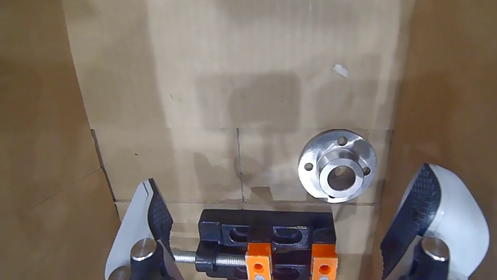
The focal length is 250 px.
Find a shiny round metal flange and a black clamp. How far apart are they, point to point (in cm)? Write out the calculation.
Shiny round metal flange: pixel (337, 171), depth ~ 17.7 cm
Black clamp: pixel (267, 236), depth ~ 18.2 cm
Offset in the image plane ~ 6.9 cm
Depth offset = 18.2 - 17.7 = 0.5 cm
Total distance = sqrt(offset in the image plane**2 + depth offset**2) = sqrt(6.9**2 + 0.5**2) = 6.9 cm
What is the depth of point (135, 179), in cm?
19.4
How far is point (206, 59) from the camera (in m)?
0.160
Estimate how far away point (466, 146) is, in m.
0.103
